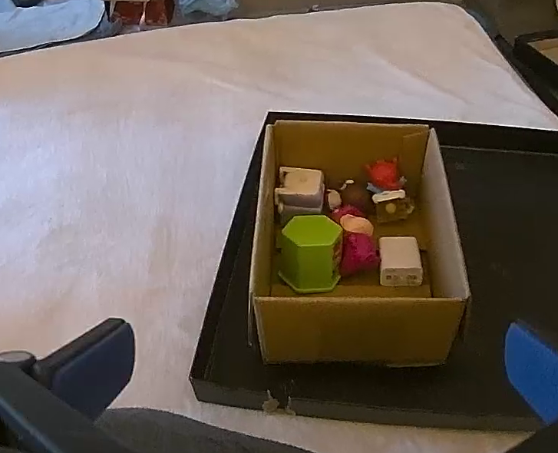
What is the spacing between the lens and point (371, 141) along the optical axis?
1.536ft

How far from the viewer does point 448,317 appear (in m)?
0.351

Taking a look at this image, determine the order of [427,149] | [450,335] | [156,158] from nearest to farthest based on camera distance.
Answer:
[450,335], [427,149], [156,158]

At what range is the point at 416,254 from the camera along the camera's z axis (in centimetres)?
44.1

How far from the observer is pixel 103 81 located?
679mm

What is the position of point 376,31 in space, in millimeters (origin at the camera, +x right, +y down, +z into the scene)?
(129, -261, 727)

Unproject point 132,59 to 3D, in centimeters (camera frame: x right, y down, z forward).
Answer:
(-19.4, -21.5, 70.8)

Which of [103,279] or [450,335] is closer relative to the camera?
[450,335]

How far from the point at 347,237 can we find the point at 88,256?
0.749 ft

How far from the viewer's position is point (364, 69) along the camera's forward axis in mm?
674

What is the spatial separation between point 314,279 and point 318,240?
1.23 inches

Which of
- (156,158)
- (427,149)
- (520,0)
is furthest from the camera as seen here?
(520,0)

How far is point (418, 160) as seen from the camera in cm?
47.6

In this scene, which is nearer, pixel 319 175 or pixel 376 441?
pixel 376 441

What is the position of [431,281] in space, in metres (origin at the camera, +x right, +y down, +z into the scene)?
(0.119, 0.044, 0.434)

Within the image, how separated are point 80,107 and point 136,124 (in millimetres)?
88

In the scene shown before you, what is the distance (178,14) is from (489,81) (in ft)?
3.578

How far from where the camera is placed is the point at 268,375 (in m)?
0.406

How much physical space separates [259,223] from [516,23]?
2.191 feet

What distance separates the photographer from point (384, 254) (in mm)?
447

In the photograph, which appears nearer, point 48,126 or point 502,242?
point 502,242

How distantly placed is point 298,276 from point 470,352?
146 millimetres

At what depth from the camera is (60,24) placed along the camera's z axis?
1552mm
